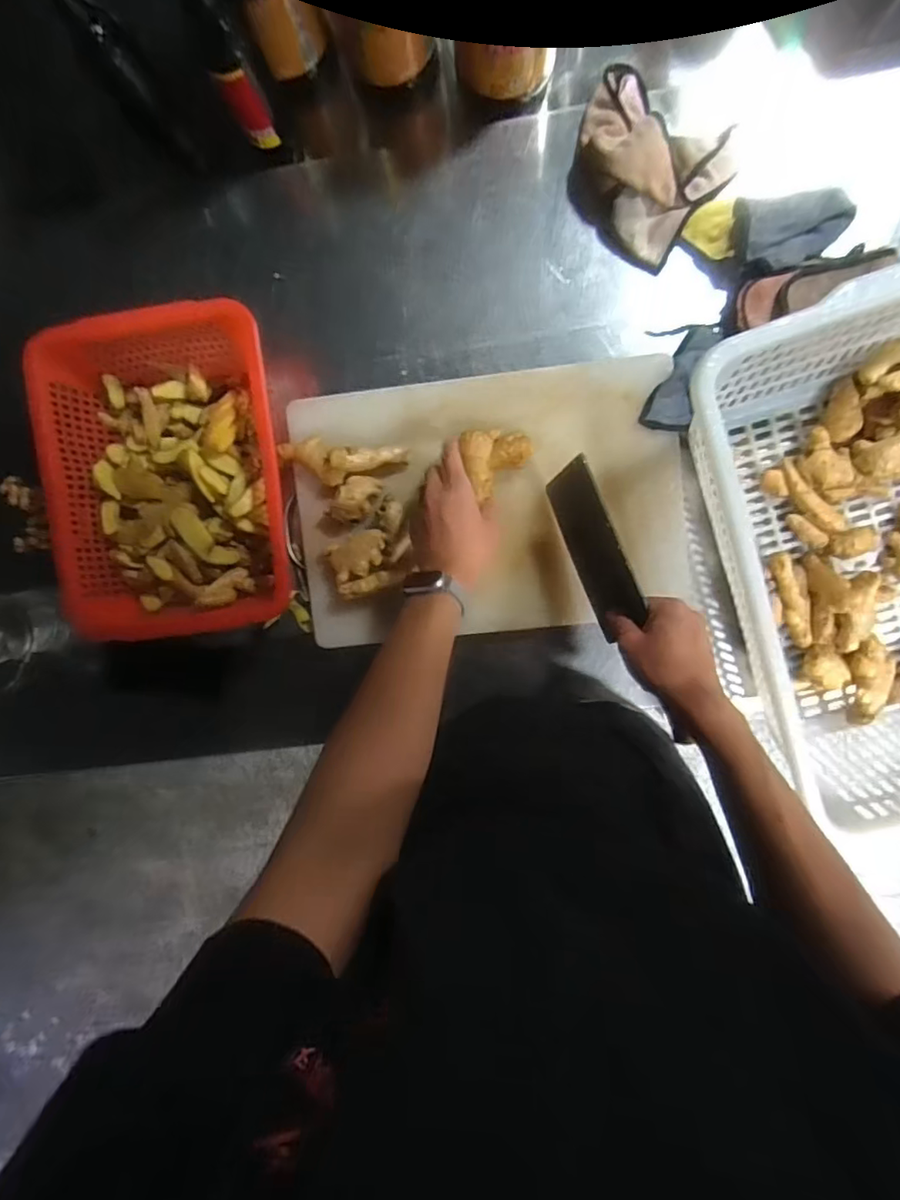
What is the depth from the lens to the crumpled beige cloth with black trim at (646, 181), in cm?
61.7
